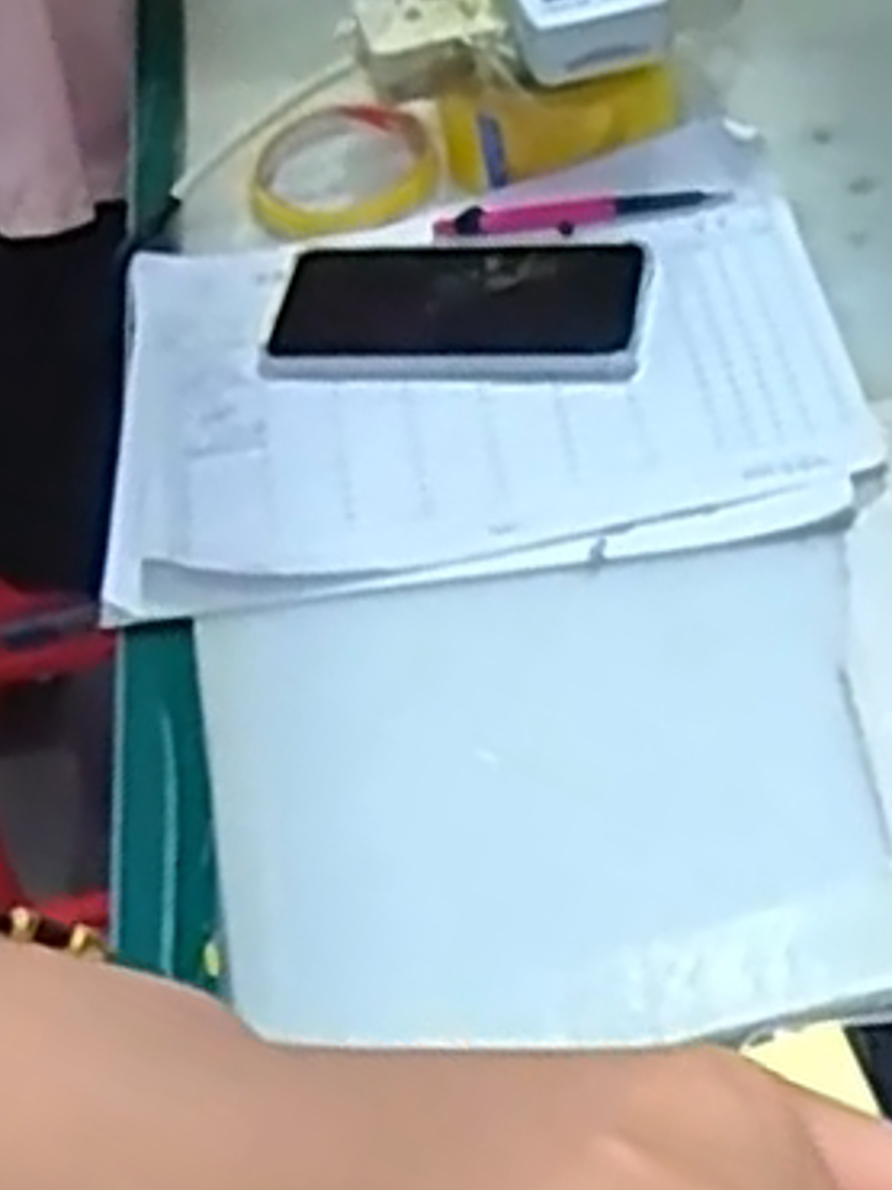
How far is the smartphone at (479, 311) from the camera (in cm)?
87.2
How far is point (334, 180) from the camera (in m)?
0.942
